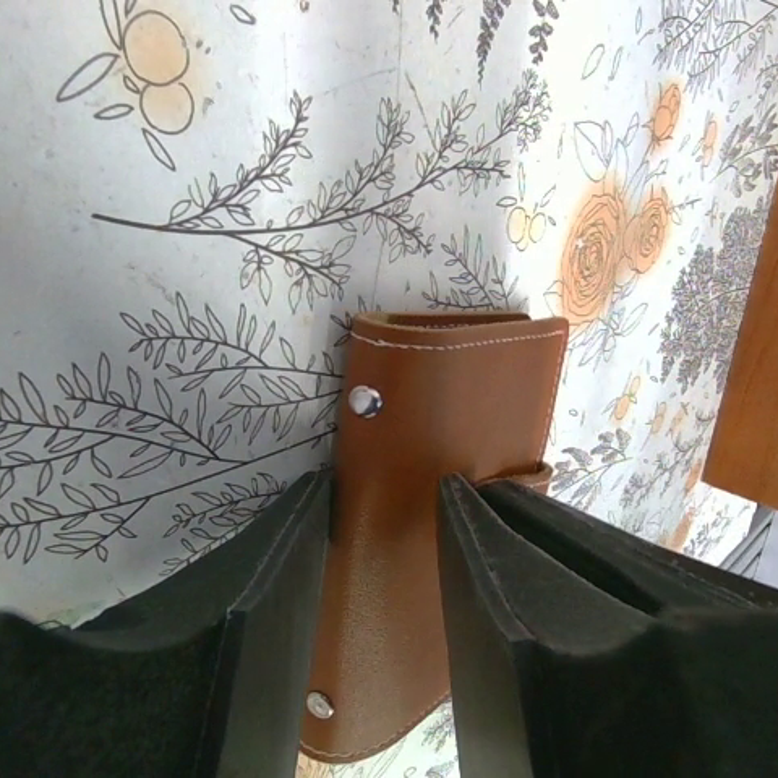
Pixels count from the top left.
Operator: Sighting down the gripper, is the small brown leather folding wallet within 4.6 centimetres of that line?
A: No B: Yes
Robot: B
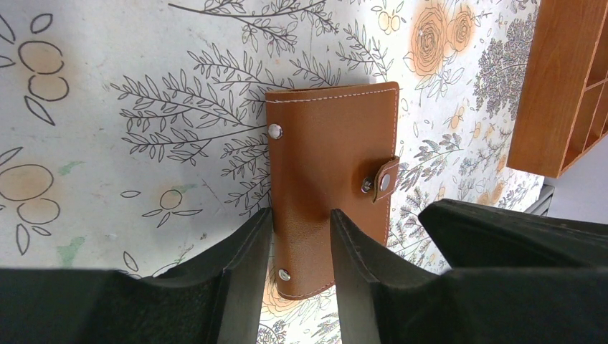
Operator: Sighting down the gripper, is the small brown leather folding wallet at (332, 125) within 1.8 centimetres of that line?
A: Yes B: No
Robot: B
